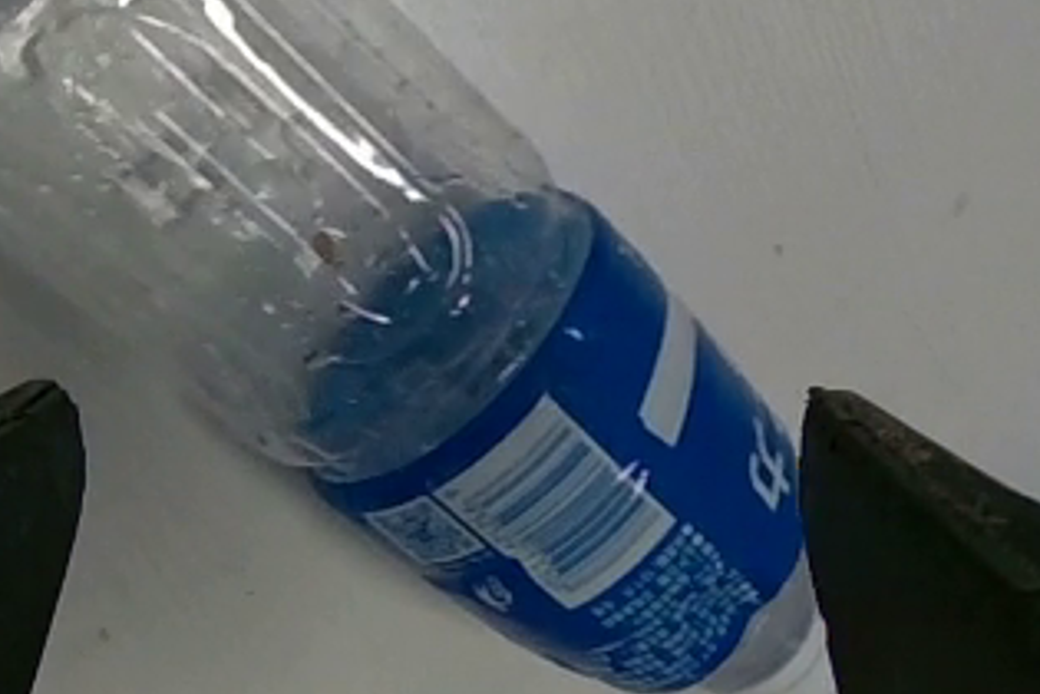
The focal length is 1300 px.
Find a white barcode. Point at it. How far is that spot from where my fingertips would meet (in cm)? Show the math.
Where the fingertips would meet: at (433, 416), depth: about 14.9 cm
White barcode: at (553, 503), depth: about 19.2 cm
Forward = object depth - fingertip depth = 19.2 - 14.9 = 4.3 cm
Right of the fingertips: about 1.6 cm
Down from the fingertips: about 1.8 cm
Distance = sqrt(forward^2 + right^2 + down^2) = sqrt(4.3^2 + 1.6^2 + 1.8^2) = 4.9 cm
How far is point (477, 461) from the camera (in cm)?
18.7
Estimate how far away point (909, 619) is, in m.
0.110
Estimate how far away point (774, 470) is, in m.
0.216
